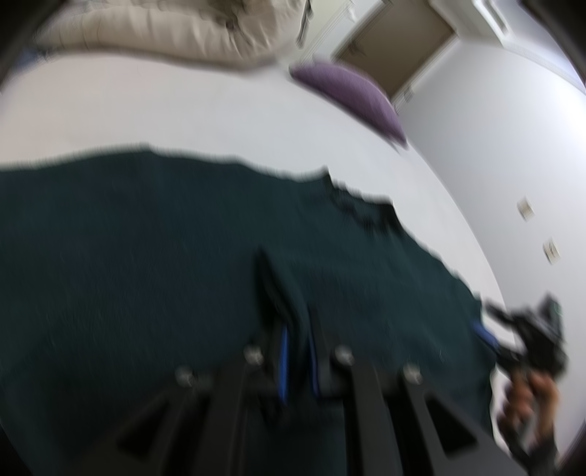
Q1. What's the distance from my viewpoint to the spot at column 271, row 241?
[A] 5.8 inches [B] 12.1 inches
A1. A

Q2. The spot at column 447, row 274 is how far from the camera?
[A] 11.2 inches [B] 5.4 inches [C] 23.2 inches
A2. A

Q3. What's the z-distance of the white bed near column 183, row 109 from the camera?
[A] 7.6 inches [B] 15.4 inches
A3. A

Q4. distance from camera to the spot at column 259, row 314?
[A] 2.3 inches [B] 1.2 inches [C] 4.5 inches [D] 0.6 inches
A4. C

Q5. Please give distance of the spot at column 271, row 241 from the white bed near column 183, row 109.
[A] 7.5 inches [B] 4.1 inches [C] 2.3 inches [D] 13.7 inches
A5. A

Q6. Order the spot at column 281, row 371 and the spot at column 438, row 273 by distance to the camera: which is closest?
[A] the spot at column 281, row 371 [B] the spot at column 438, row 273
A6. A

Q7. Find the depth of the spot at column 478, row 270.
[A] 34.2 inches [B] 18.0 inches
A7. B

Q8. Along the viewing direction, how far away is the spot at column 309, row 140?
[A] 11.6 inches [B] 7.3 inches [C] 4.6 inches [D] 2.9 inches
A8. A

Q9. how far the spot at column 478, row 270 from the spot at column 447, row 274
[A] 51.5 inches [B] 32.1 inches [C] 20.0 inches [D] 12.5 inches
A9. D

